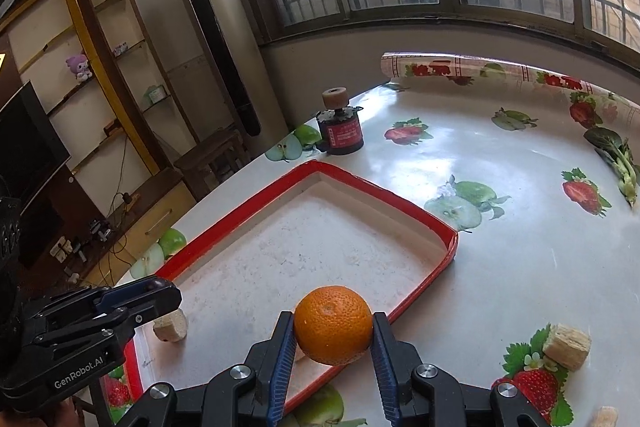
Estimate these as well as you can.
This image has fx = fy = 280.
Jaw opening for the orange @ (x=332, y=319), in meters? Looks like 0.032 metres.
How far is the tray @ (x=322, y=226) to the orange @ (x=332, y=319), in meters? About 0.184 metres.
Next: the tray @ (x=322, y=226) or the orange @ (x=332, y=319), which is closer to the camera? Should be the orange.
